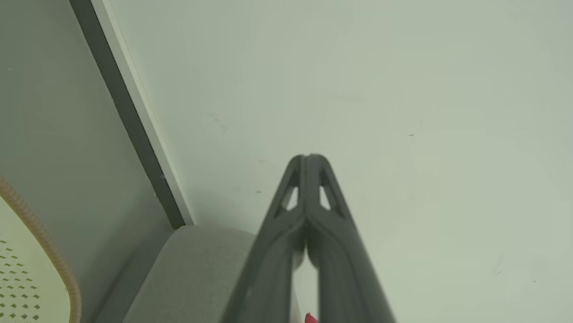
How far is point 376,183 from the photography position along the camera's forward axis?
2.072 ft

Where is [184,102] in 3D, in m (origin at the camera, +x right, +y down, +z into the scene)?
(-0.189, -0.110, 0.649)

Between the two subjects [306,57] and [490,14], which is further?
[306,57]

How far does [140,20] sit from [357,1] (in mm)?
355

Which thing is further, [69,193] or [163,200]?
[163,200]

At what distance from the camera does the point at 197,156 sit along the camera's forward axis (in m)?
0.716

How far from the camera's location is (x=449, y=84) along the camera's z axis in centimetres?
49.8

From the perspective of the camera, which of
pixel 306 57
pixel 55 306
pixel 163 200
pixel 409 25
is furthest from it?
pixel 163 200

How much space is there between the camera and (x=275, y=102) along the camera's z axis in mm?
629

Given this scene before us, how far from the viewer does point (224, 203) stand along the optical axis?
0.782 meters

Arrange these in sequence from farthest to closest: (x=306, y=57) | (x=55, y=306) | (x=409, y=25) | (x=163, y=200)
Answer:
(x=163, y=200)
(x=306, y=57)
(x=409, y=25)
(x=55, y=306)

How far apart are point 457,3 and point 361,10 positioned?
130 millimetres

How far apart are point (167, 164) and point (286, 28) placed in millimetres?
381

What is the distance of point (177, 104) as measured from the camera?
653 millimetres

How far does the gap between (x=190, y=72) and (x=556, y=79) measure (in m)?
0.574

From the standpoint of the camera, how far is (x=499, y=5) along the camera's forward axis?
16.71 inches

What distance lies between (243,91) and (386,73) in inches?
10.04

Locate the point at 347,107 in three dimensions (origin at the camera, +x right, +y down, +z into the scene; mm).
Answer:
(104, -92, 572)

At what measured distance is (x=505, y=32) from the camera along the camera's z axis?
1.441 ft

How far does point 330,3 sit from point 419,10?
0.128m

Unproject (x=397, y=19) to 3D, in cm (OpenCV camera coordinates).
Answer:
(16.1, -20.4, 47.9)

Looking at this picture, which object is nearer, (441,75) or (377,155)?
(441,75)

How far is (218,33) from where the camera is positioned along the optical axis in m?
0.570
